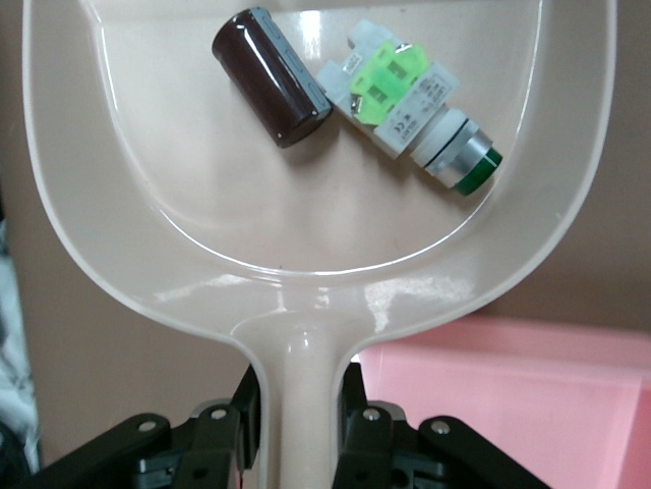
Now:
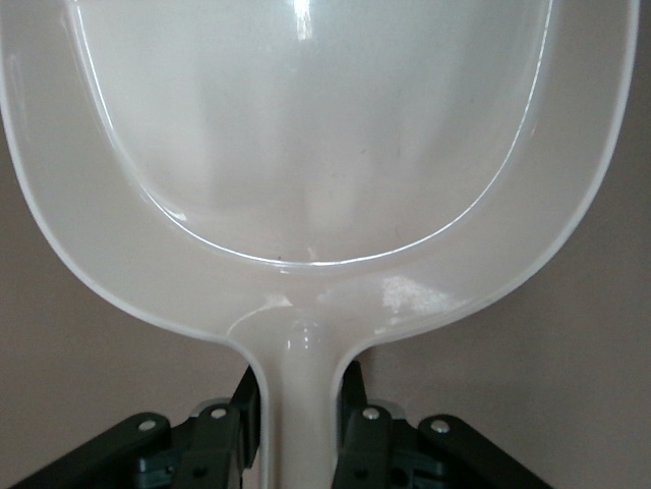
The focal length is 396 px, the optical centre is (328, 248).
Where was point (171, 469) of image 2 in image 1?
on the gripper
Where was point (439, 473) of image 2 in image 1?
on the gripper
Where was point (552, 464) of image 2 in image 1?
[630, 186]
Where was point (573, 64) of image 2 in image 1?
out of view
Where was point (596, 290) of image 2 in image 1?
out of view
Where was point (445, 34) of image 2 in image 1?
out of view
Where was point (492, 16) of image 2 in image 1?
out of view
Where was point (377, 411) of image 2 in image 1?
on the gripper
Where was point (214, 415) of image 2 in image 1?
on the gripper
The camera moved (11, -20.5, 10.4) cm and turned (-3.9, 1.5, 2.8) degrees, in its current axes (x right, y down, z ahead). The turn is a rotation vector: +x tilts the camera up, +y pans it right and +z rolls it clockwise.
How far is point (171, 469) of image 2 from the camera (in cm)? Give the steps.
Match in image 1: it moves with the camera, so can't triangulate
Estimated depth ~ 10.6 cm
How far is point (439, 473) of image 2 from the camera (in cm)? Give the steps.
Match in image 1: it moves with the camera, so can't triangulate
Estimated depth ~ 10.3 cm
